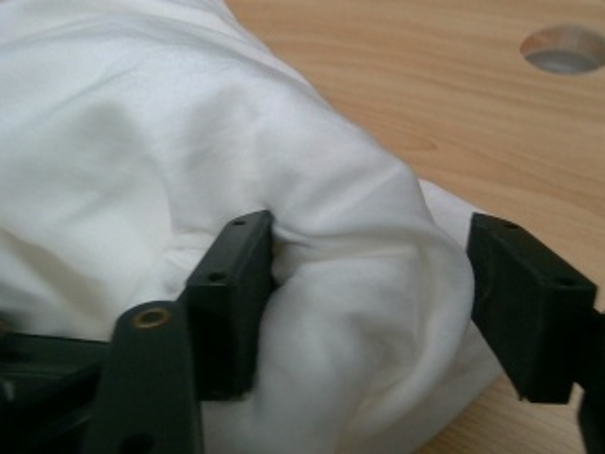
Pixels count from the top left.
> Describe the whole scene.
A black two-fingered gripper is positioned around a bunched section of white fabric. The fabric lies in loose folds over a light wood-grain surface, which has a round hole near the top right corner.
> Which is nearer to the camera, would you say: the cloth at pixel x=212, y=142 or the point at x=539, y=182?
the cloth at pixel x=212, y=142
> Looking at this photo, what's the depth of the point at x=498, y=379, in cm? No need to be exact.
14 cm
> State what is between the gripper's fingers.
A bunched-up piece of white fabric is between the gripper's fingers.
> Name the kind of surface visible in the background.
It is a light brown surface with a wood-grain look.
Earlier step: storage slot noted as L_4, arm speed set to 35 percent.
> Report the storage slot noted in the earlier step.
The storage slot noted was L_4.
